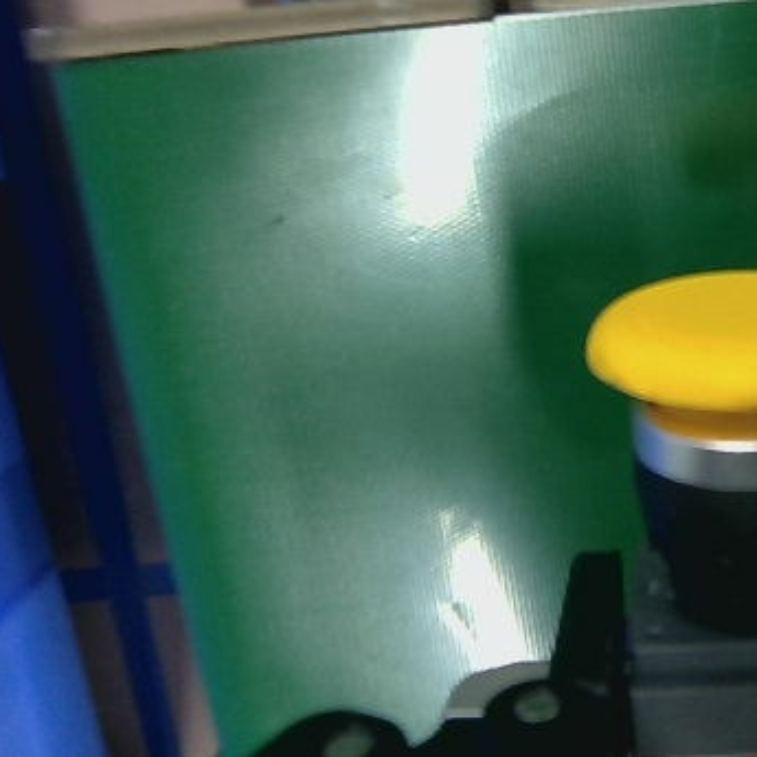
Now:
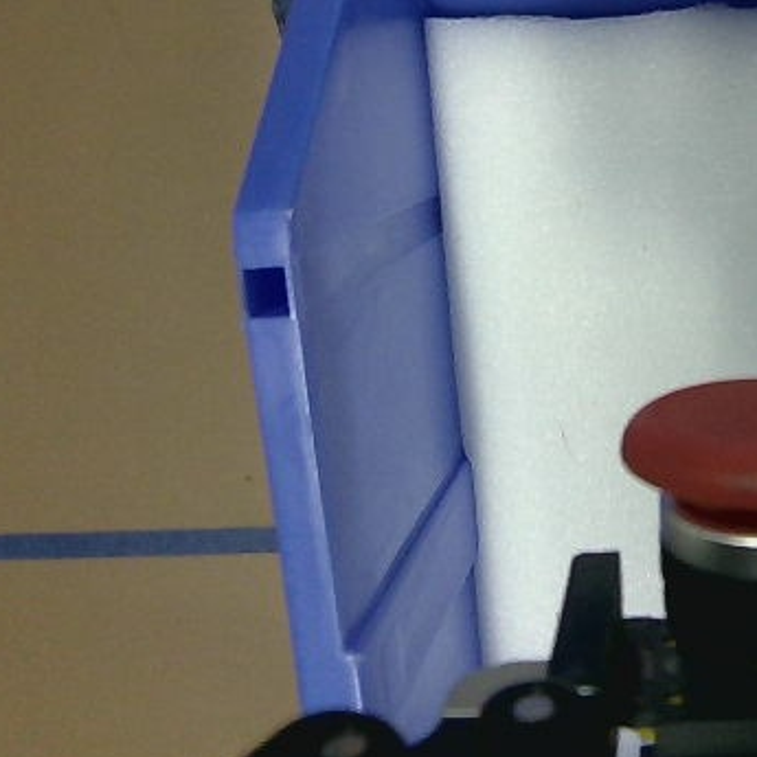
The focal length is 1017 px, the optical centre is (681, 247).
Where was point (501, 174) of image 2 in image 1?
out of view
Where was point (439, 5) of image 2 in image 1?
out of view
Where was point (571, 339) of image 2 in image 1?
out of view
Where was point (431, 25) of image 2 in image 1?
out of view
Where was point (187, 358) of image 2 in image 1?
out of view
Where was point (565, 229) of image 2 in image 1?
out of view
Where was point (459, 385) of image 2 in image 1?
out of view
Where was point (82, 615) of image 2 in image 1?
out of view
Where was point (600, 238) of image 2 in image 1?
out of view
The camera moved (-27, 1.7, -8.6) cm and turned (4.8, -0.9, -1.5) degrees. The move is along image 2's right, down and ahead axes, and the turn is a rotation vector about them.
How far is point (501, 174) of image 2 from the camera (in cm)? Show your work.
In image 1: out of view, so can't triangulate
Estimated depth ≈ 30.3 cm
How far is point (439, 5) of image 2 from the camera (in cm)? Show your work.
In image 1: out of view, so can't triangulate
Estimated depth ≈ 29.5 cm
